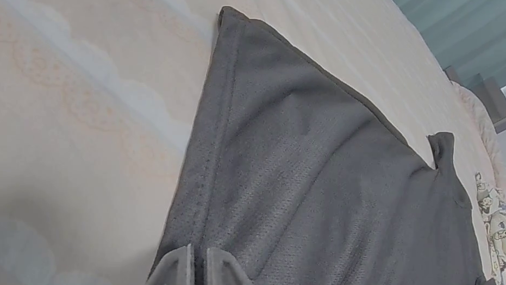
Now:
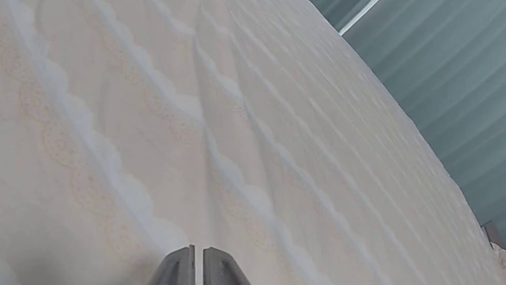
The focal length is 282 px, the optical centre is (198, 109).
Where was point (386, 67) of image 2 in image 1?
out of view
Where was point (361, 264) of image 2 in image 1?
[330, 20]
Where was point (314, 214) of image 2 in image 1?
out of view
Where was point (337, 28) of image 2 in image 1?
out of view
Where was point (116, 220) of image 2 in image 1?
out of view
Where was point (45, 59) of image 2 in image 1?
out of view
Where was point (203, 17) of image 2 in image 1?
out of view
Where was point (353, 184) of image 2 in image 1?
out of view
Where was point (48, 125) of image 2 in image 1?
out of view
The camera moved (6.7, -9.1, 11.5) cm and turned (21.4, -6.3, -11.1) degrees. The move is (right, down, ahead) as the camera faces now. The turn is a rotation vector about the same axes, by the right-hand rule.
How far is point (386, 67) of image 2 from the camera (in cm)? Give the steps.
In image 1: out of view, so can't triangulate
Depth by eye ≈ 118.6 cm
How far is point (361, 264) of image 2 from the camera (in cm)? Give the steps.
In image 1: (330, 20)
Lens distortion: too large to triangulate
Depth by eye ≈ 21.3 cm
